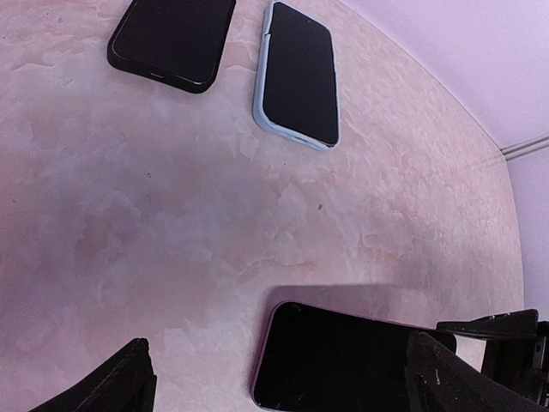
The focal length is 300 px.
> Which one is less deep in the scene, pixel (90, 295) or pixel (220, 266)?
pixel (90, 295)
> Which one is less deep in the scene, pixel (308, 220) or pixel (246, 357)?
pixel (246, 357)
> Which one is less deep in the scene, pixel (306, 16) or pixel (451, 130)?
pixel (306, 16)
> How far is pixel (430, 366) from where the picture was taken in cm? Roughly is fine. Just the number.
8
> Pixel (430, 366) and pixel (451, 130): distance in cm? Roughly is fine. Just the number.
46
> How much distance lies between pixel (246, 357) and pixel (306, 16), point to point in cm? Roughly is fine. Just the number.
30
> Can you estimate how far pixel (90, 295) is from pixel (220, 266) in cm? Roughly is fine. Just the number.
8
